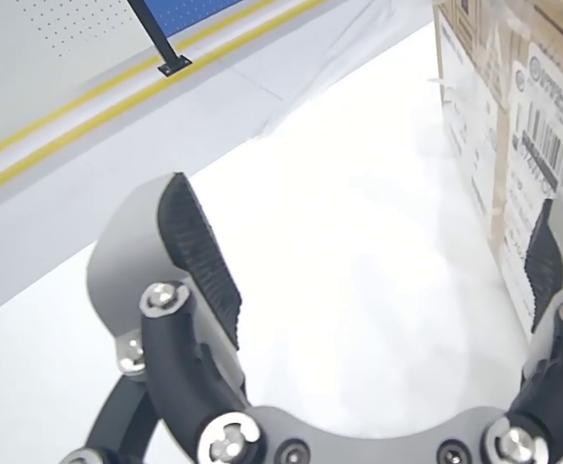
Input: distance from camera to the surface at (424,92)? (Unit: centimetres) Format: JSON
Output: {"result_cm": 31.2}
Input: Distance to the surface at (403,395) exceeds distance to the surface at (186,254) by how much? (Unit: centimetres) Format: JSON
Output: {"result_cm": 8.8}
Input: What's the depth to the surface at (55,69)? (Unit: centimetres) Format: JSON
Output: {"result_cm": 176.1}
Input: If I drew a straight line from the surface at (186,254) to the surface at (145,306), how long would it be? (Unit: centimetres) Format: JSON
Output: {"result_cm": 1.8}
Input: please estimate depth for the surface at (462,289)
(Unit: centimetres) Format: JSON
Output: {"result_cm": 20.7}
